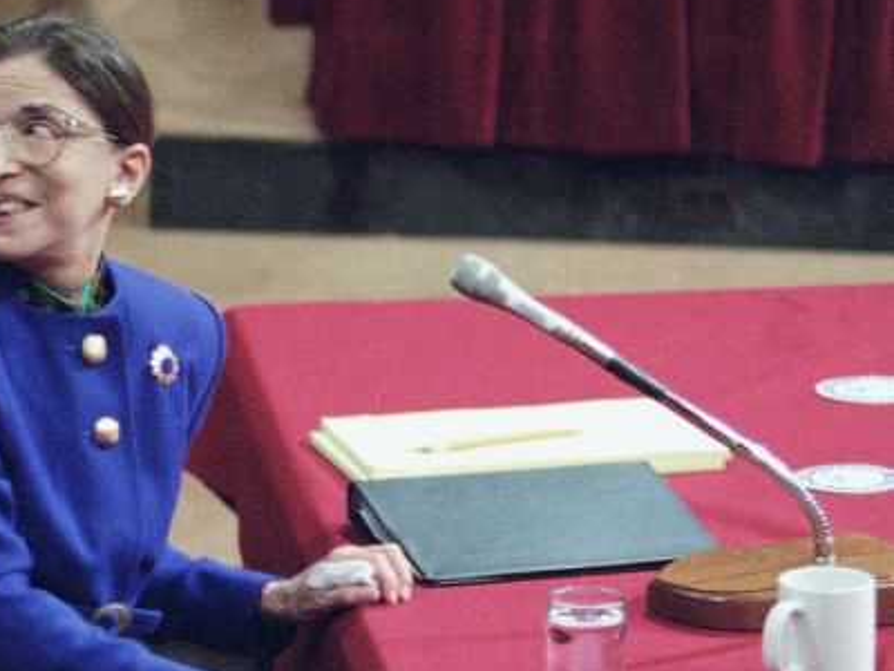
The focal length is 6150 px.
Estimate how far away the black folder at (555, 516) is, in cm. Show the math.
Opposite edges: (357, 534), (691, 511)
Real span ≈ 29.2 cm
Span in the image = √((691 - 357)² + (534 - 511)²) = 335 px
Distance from the camera = focal length · real span / span in the image = 6150 · 29.2 / 335 = 536.1 cm
